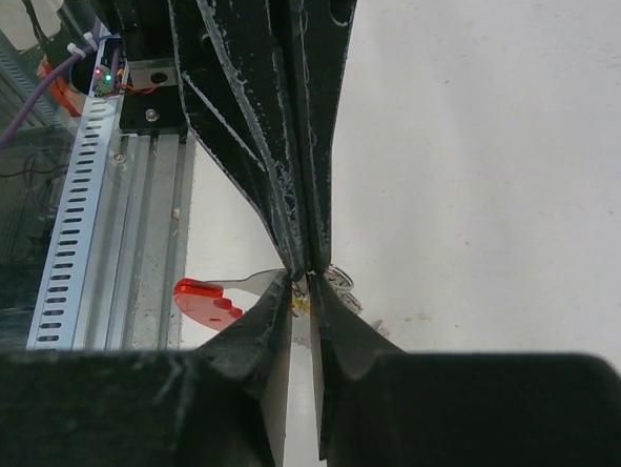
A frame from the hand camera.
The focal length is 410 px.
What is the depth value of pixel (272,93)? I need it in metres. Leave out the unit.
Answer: 0.111
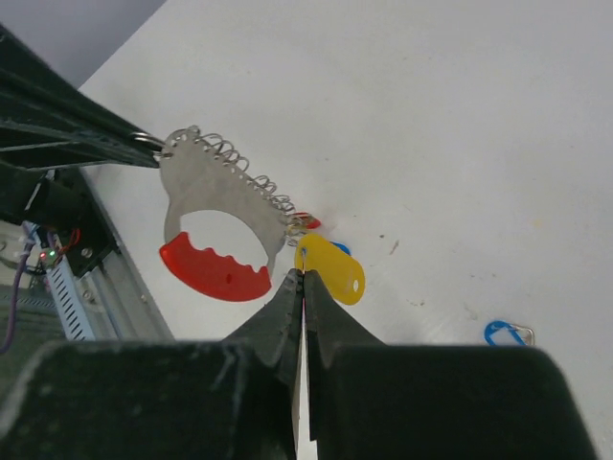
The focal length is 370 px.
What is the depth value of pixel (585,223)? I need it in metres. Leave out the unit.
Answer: 0.294
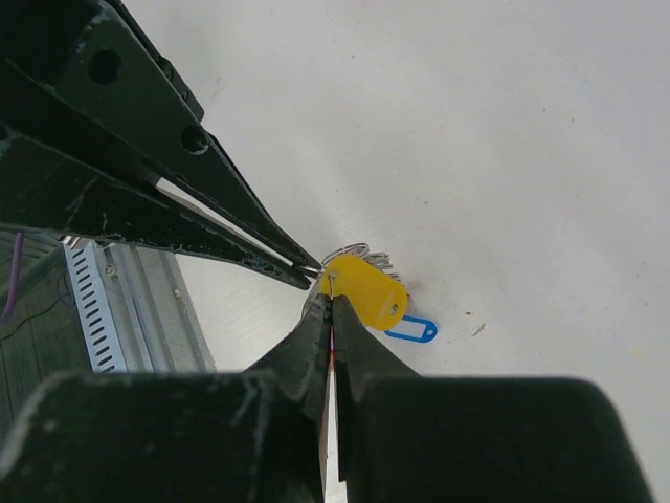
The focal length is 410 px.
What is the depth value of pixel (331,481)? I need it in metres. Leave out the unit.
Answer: 0.079
